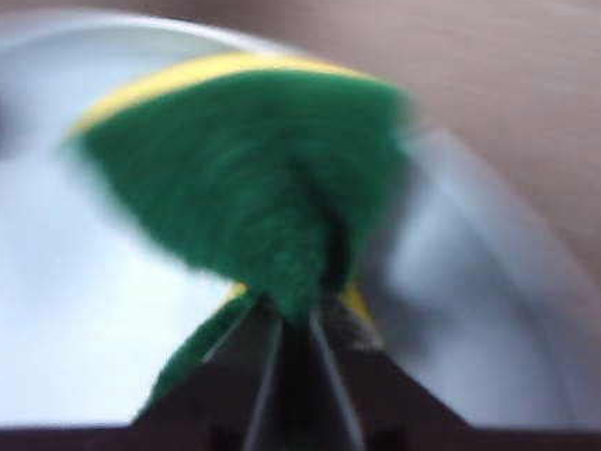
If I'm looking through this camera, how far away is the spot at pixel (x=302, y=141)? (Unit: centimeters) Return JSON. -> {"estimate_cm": 13.4}
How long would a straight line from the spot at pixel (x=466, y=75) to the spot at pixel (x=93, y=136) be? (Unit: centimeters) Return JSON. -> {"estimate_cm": 18.2}
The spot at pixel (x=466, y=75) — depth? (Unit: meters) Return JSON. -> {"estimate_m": 0.275}
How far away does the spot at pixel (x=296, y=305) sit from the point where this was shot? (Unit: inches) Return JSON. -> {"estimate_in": 4.8}
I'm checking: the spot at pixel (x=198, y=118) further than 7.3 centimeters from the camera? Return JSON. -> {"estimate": true}
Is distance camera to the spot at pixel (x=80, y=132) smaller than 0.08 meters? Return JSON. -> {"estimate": false}
